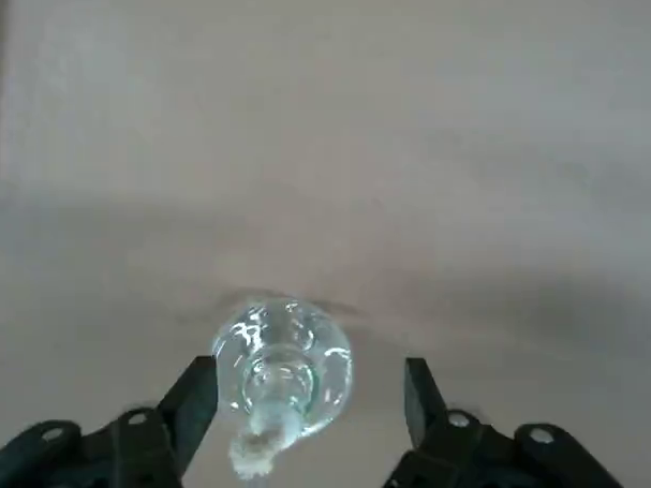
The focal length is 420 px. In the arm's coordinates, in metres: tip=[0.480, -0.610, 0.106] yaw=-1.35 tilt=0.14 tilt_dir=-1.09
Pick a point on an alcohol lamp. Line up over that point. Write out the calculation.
Alcohol lamp: pixel (281, 372)
Where the gripper would land: (302, 309)
Offset right in the image ≈ -0.013 m
Offset up in the image ≈ -0.022 m
Image right, in the arm's axes = (cos(yaw), sin(yaw)) = (cos(-1.35), sin(-1.35)) = (0.219, -0.976)
Image up, in the arm's axes = (-sin(yaw), cos(yaw)) = (0.976, 0.219)
Move = offset right × image right + offset up × image up = -0.013 × (0.219, -0.976) + (-0.022) × (0.976, 0.219) = (-0.024, 0.008) m
Target = tip + move = (0.480, -0.610) + (-0.024, 0.008) = (0.456, -0.602) m
Distance to move = √((-0.024)² + 0.008²) = 0.025 m
Lined up before moving (within 0.02 m)? 0.025 ≥ 0.02, so no
